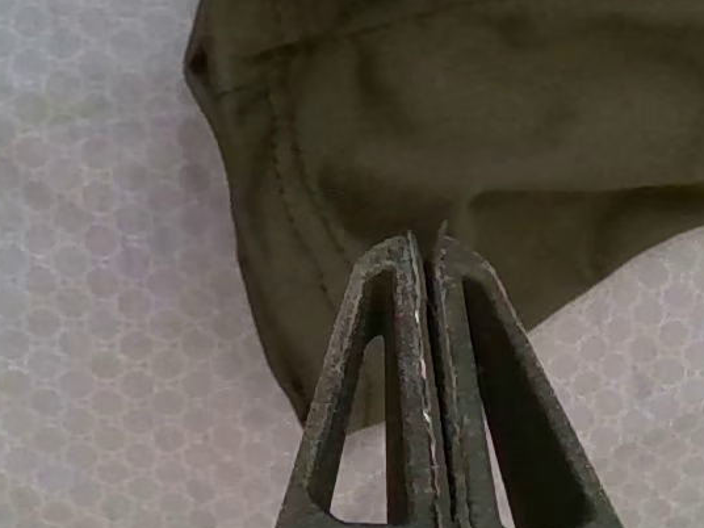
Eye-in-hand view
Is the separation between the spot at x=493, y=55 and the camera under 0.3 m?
yes
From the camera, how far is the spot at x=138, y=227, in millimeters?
179 mm
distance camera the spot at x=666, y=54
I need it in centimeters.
17.4 cm
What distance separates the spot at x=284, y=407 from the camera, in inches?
7.4 in
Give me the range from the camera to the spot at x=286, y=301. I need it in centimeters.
16.9 cm
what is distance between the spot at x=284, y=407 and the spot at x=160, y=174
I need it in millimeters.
57 mm
